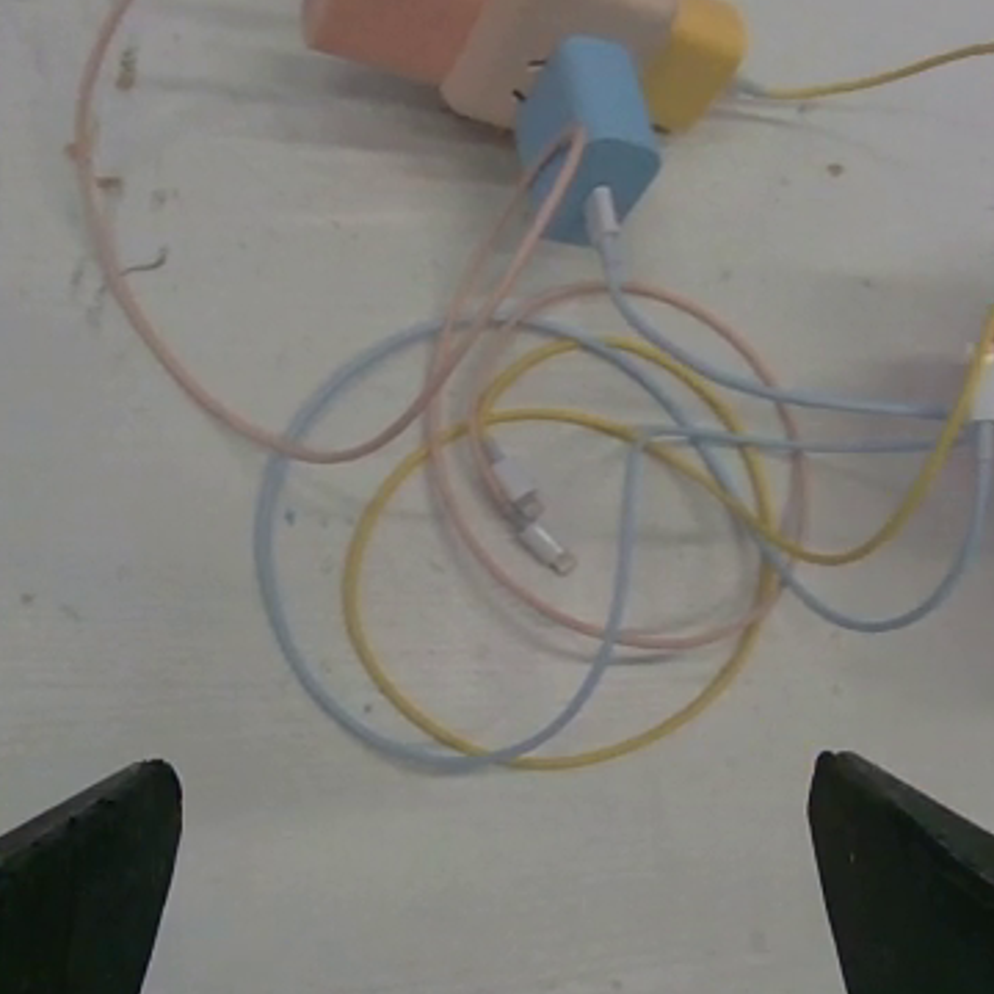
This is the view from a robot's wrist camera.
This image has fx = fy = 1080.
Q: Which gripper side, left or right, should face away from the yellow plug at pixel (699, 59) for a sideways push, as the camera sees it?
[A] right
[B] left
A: B
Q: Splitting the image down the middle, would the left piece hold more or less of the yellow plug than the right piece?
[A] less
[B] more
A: A
